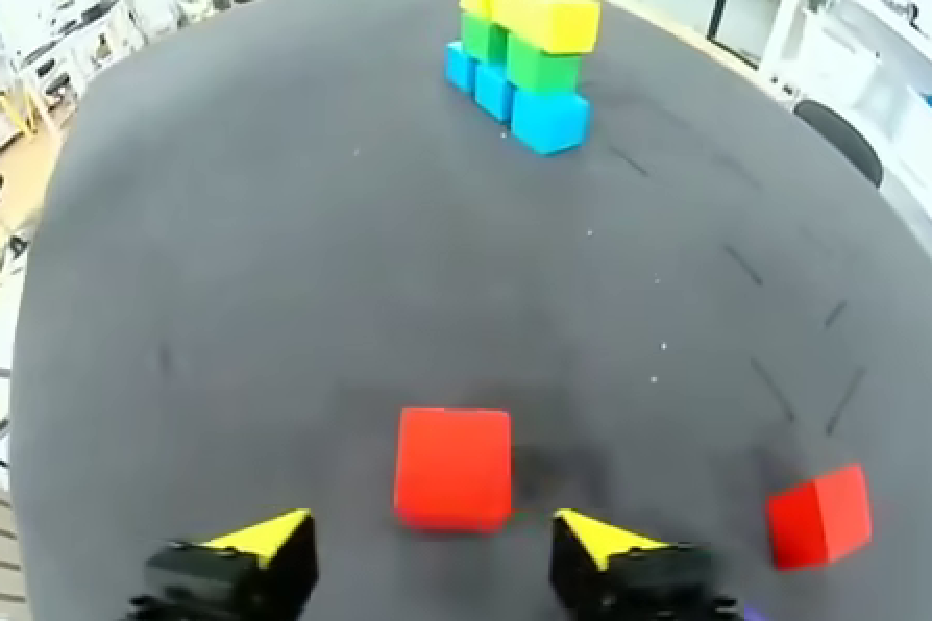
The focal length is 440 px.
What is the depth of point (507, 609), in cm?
12.1
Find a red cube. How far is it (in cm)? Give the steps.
Position in the image: (451, 465)
Opposite edges: (395, 469), (512, 472)
Span in the image = √((512 − 395)² + (472 − 469)²) = 117 px
Actual span ≈ 3.0 cm
Depth = focal length × actual span ÷ span in the image = 440 × 3.0 ÷ 117 = 11.3 cm
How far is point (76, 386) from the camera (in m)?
0.157
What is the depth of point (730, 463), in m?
0.140
